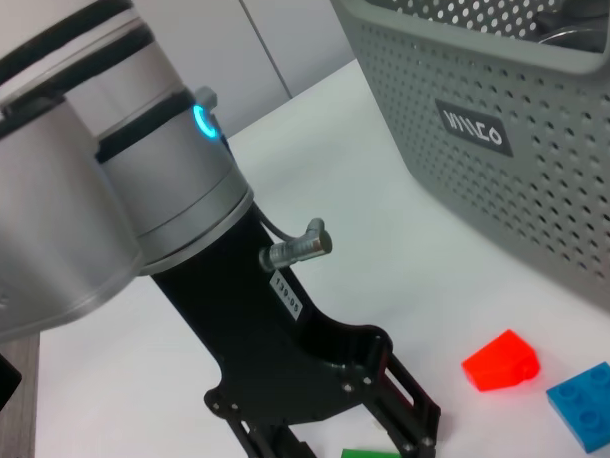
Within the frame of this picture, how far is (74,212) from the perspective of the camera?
169 millimetres

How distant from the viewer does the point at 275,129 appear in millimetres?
636

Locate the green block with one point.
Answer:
[372, 455]

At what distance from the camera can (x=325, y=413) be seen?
261 millimetres

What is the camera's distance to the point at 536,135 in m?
0.251

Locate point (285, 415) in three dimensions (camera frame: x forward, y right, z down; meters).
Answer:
(0.267, -0.009, 0.082)

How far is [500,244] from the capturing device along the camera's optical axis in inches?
14.00

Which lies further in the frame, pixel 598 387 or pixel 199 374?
pixel 199 374

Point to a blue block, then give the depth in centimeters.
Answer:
[592,406], 26.4 centimeters

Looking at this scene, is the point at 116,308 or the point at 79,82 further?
the point at 116,308

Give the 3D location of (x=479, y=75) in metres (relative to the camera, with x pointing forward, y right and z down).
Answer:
(0.257, 0.074, -0.065)

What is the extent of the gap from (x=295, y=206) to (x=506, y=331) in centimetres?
24.2

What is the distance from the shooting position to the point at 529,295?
33.5 cm

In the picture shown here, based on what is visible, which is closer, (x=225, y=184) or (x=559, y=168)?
(x=225, y=184)

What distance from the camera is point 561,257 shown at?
0.298 meters

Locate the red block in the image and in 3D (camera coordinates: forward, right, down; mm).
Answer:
(499, 360), at (295, 94, 64)

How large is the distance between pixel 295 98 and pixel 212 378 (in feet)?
1.213

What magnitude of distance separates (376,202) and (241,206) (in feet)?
0.823

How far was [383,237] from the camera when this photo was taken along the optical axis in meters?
0.428

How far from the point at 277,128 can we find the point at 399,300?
1.026ft
